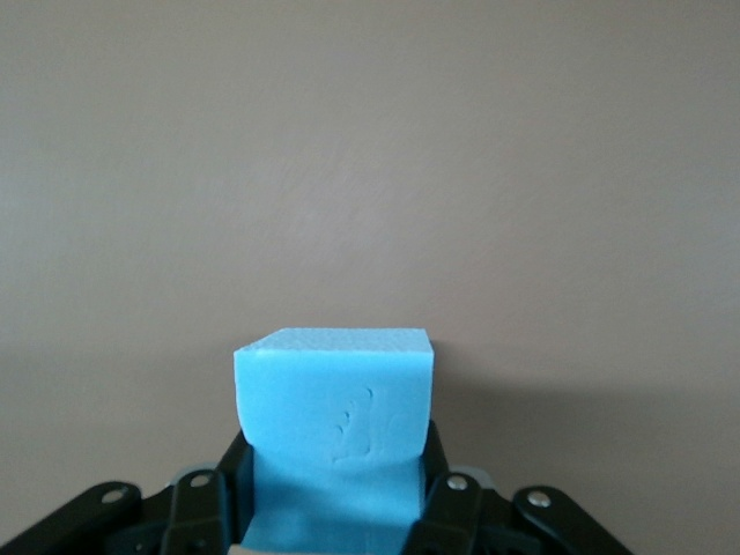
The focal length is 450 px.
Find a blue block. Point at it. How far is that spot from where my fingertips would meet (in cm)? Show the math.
Where the fingertips would meet: pixel (343, 442), depth ≈ 16.4 cm
Blue block: pixel (335, 401), depth ≈ 13.4 cm
Ahead = object depth - fingertip depth = 13.4 - 16.4 = -3.0 cm
Right of the fingertips ≈ 0.0 cm
Down from the fingertips ≈ -2.3 cm
Distance = √(ahead² + right² + down²) = √((-3.0)² + 0.0² + (-2.3)²) = 3.8 cm
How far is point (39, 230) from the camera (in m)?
0.23
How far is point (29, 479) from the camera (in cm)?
22.7
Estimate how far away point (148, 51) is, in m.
0.23
